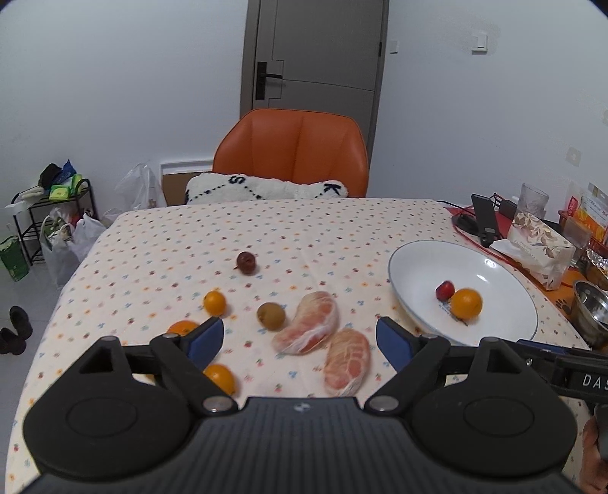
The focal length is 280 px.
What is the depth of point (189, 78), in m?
1.273
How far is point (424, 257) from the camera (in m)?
0.356
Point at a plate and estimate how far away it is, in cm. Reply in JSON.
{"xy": [418, 266], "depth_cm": 34.7}
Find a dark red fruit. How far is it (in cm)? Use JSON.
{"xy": [444, 292], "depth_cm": 30.0}
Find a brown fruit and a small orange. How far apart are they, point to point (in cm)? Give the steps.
Brown fruit: at (271, 314), depth: about 25.9 cm
Small orange: at (465, 302), depth: about 26.4 cm
Difference across the image: about 20.4 cm
Depth difference = 26.4 - 25.9 = 0.5 cm
Distance = sqrt(difference across the image^2 + depth difference^2) = sqrt(20.4^2 + 0.5^2) = 20.4 cm
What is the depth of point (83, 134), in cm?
121.4
